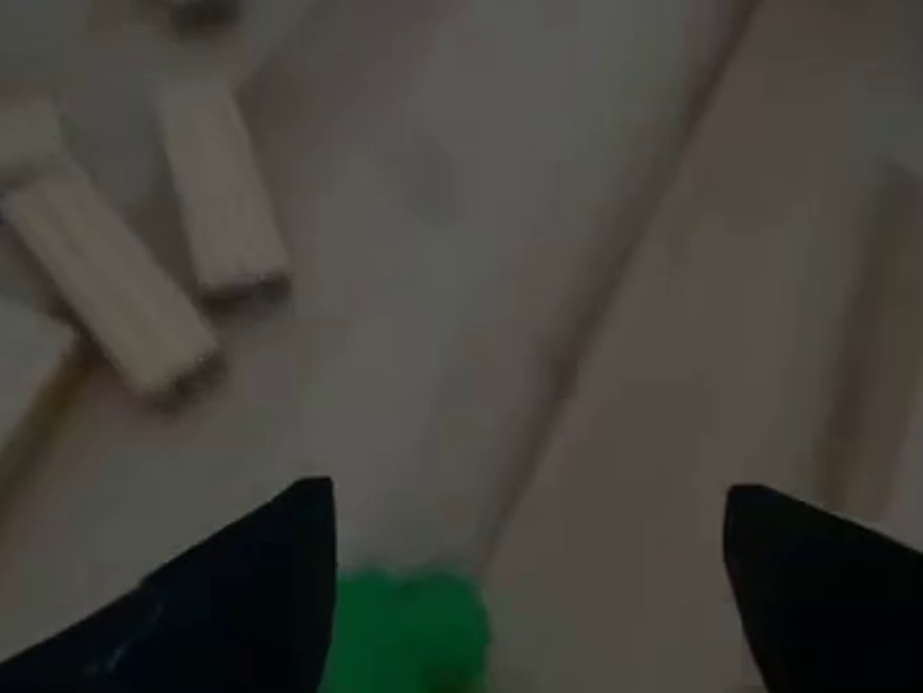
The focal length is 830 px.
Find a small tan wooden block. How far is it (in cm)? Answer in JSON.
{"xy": [139, 315], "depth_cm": 23.0}
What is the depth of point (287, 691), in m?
0.09
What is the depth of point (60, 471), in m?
0.21
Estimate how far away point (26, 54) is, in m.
0.27
